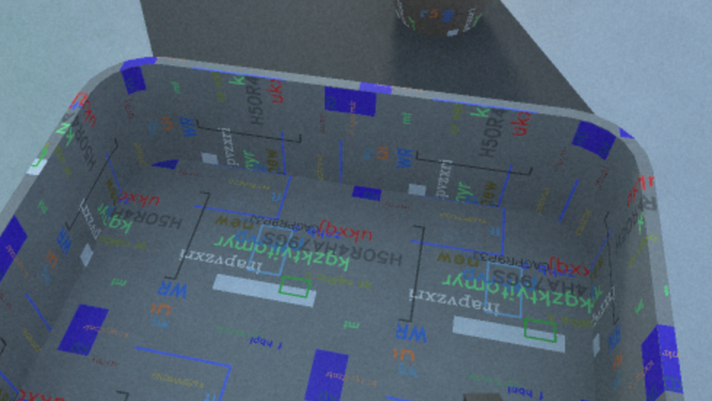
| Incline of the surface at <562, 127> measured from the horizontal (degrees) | 90 |
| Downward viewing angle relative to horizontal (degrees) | 51 |
